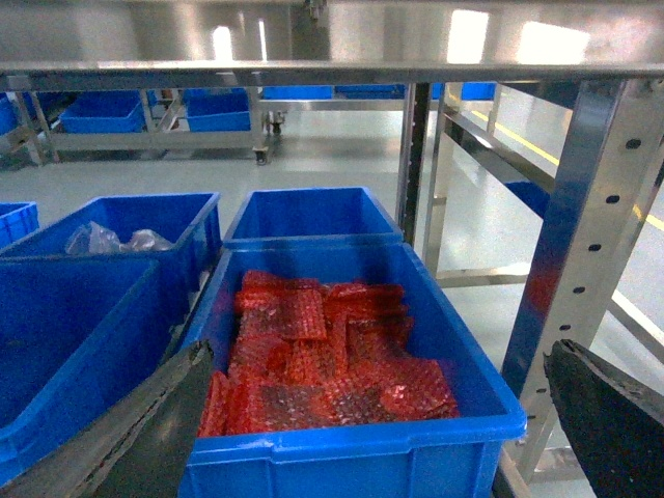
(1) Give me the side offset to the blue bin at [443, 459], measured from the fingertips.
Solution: Right by 85 mm.
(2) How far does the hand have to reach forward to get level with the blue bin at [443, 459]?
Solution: Around 164 mm.
